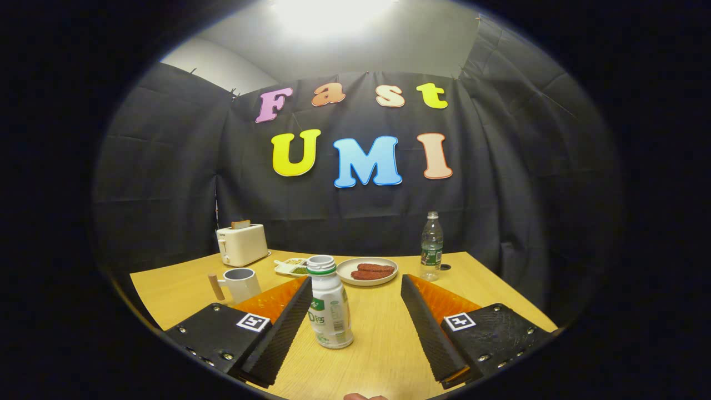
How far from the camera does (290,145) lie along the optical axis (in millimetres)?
981

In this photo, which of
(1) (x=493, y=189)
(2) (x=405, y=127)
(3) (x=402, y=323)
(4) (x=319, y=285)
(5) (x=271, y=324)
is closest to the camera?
(5) (x=271, y=324)

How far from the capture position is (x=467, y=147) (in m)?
0.835

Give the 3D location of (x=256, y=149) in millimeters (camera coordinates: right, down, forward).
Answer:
(-684, -438, 1013)

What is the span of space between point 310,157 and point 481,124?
103.4cm

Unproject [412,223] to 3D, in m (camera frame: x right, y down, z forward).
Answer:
(0.264, 0.092, 0.875)

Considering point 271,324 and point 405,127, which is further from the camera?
point 405,127

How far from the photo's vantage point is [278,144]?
99.2 centimetres

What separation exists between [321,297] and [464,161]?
98.3 centimetres

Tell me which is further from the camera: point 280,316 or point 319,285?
point 319,285

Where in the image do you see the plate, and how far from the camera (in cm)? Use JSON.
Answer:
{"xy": [366, 270], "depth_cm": 54.5}

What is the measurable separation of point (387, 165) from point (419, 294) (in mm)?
858

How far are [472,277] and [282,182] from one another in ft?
3.372

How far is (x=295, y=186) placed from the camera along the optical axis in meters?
0.959

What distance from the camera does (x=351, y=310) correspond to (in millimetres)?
340

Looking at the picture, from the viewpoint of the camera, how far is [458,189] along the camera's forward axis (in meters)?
0.845

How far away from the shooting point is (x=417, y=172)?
34.56 inches

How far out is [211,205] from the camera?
99.2cm
